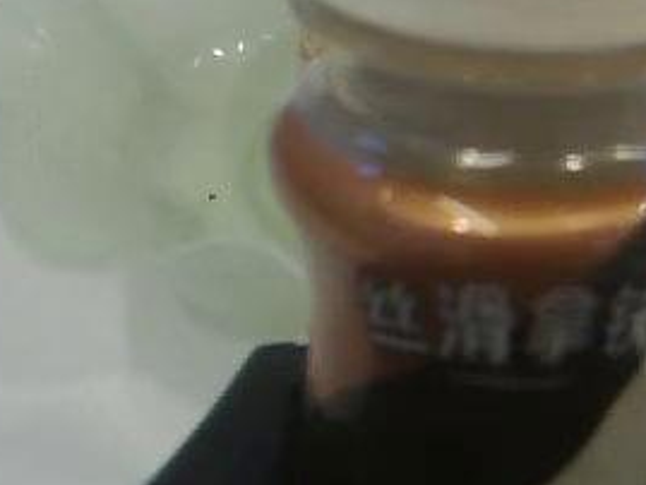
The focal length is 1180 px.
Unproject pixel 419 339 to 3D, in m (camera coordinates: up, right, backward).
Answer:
(-0.007, 0.007, -0.081)

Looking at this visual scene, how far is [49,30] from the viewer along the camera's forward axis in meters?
0.294

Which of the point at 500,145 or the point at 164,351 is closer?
the point at 500,145

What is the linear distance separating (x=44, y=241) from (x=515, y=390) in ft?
0.513

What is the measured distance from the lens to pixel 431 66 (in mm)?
75

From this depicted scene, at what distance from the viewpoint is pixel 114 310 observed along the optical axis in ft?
0.909

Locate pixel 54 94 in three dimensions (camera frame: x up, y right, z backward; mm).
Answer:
(34, -61, -279)

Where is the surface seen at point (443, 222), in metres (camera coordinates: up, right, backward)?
(0.001, 0.008, -0.077)

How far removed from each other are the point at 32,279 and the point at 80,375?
0.112 ft

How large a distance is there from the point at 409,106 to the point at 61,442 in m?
0.188

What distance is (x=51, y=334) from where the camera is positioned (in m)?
0.274

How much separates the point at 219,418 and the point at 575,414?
35 millimetres

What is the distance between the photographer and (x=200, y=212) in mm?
299

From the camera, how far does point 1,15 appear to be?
286 mm

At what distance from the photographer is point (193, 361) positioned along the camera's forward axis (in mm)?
264

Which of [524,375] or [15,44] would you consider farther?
[15,44]

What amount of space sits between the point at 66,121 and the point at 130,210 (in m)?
0.025

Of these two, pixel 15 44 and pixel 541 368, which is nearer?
pixel 541 368

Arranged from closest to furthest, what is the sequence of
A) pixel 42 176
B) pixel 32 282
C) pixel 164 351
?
pixel 42 176
pixel 164 351
pixel 32 282

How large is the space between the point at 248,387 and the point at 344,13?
0.045 metres

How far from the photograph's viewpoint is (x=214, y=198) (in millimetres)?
302

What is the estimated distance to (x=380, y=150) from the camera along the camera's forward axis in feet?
0.263

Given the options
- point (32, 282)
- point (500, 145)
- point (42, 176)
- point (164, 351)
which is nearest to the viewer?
point (500, 145)
